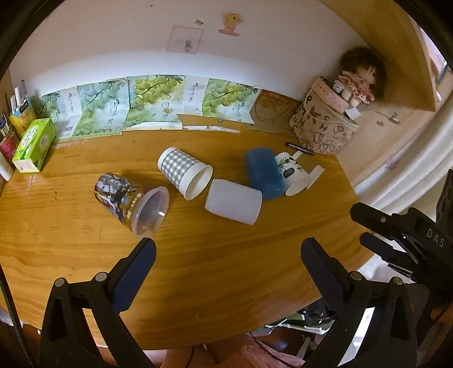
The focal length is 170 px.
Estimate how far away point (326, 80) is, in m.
0.396
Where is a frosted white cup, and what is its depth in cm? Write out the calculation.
Location: (234, 201)
Edge pixels: (208, 193), (260, 209)
Size in pixels = √((260 - 208)² + (209 - 193)²) = 54 px
Real size ≈ 9.0 cm
Depth = focal length · real size / size in pixels = 170 · 9.0 / 54 = 28.3 cm
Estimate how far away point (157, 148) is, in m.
0.352
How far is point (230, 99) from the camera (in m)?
0.455
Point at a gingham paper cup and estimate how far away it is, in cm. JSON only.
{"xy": [184, 172], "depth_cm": 27.0}
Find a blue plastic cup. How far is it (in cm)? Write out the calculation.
Location: (264, 173)
Edge pixels: (254, 148), (273, 198)
Size in pixels = √((273 - 254)² + (198 - 148)²) = 53 px
Real size ≈ 11.2 cm
Depth = focal length · real size / size in pixels = 170 · 11.2 / 53 = 35.9 cm
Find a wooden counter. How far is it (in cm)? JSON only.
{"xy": [215, 272], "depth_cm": 26.4}
